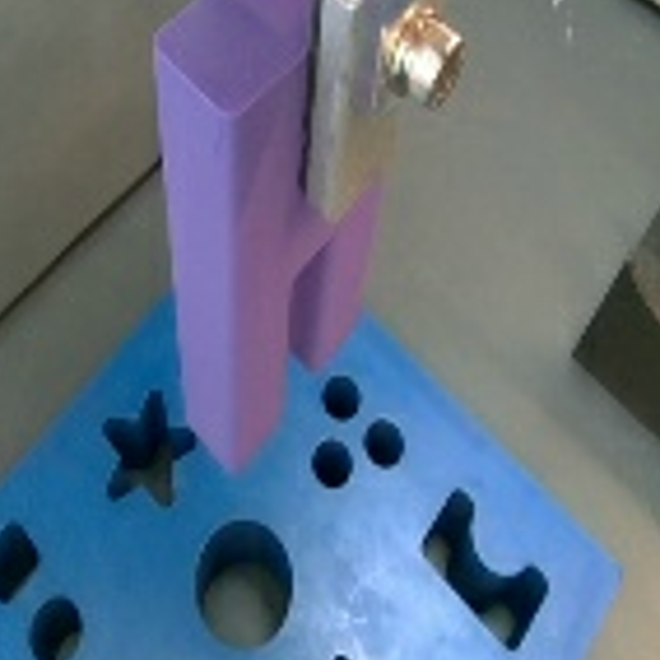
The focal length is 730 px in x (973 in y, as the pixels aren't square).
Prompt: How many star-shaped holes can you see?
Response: There is one star-shaped hole.

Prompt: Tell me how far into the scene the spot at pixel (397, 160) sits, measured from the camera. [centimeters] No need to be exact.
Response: ~49 cm.

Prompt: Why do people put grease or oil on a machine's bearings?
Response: It reduces friction and wear, so the parts turn smoothly and last longer.

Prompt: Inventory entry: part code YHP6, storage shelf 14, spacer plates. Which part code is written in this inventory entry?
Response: The part code is YHP6.

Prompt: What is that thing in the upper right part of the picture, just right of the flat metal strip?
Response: It looks like the shiny, coppery-silver head of a bolt or screw.

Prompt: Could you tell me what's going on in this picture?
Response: A purple piece with two prongs is held beside a metal part with a shiny bolt, above a blue board with holes of various shapes cut into it, on a grey surface.

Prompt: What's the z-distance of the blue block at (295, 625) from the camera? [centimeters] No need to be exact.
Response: ~32 cm.

